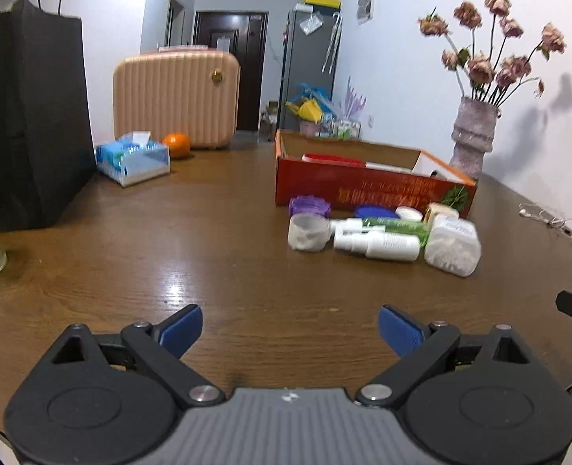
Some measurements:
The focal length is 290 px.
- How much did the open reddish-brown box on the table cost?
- I can't tell from the photo what the box cost.
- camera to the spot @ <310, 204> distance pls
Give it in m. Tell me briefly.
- Close to 0.390 meters.
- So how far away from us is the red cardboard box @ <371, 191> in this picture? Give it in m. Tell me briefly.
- Looks like 0.405 meters.
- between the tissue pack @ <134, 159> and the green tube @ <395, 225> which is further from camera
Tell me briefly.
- Farther: the tissue pack
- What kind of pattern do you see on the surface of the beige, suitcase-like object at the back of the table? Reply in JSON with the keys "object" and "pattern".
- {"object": "beige suitcase-like object", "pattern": "vertical ridges"}
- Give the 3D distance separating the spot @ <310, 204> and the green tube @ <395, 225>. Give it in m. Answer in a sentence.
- It comes to 0.116 meters.
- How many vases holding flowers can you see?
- I can see one vase holding flowers.
